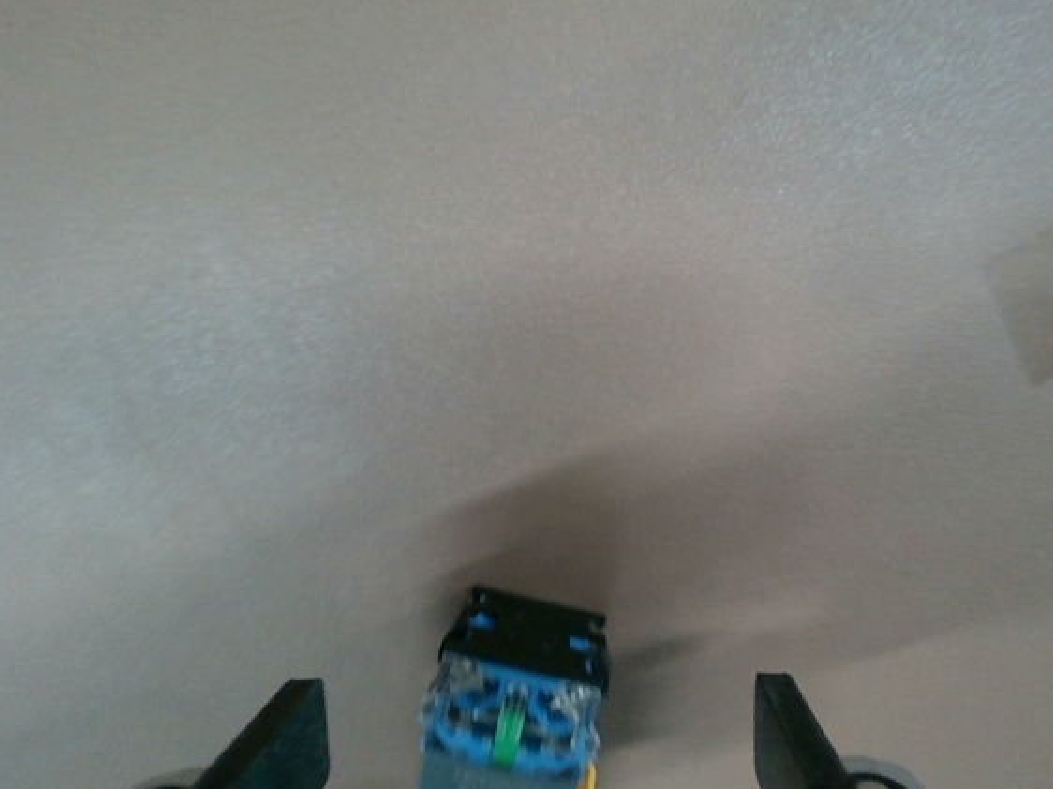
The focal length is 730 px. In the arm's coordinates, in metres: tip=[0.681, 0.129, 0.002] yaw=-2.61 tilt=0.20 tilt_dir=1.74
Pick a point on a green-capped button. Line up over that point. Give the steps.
Green-capped button: at (512, 733)
Where the gripper would land: (544, 693)
Error right in the picture ≈ -0.004 m
Error up in the picture ≈ 0.003 m
Picture right, in the arm's axes = (cos(yaw), sin(yaw)) = (cos(-2.61), sin(-2.61)) = (-0.862, -0.507)
Picture up, in the arm's axes = (-sin(yaw), cos(yaw)) = (0.507, -0.862)
Move = error right · picture right + error up · picture up = -0.004 · (-0.862, -0.507) + 0.003 · (0.507, -0.862) = (0.005, -0.001) m
New position = tip + move = (0.681, 0.129) + (0.005, -0.001) = (0.686, 0.128) m
Distance to move = √(0.005² + (-0.001)²) = 0.005 m
Lined up already (within 0.02 m)? 0.005 < 0.02, so yes
